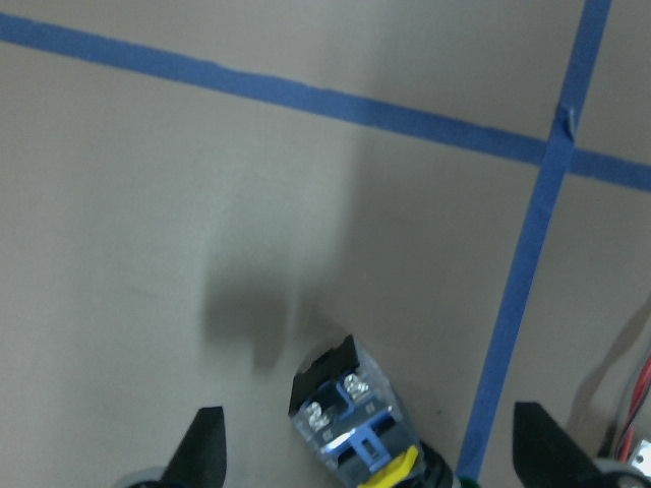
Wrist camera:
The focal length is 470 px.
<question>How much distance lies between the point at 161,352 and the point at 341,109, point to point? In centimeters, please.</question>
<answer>about 11.9 cm</answer>
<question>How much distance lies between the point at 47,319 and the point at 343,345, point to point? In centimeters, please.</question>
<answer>about 11.8 cm</answer>
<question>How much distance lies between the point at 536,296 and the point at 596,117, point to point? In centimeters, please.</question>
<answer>about 7.3 cm</answer>
